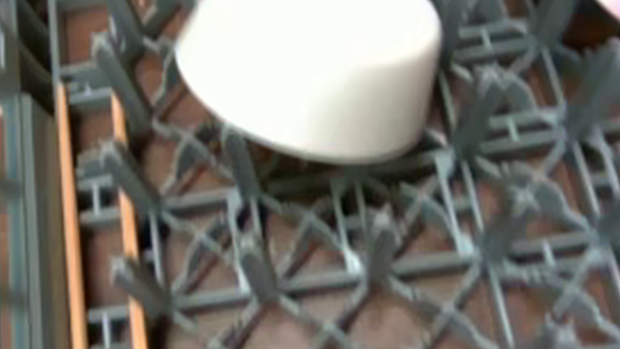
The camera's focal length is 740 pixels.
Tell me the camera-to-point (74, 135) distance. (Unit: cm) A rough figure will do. 40
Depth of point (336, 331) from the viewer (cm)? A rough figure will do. 35
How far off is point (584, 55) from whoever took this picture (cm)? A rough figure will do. 39
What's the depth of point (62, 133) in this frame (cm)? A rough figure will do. 38
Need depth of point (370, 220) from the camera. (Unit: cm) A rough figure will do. 37
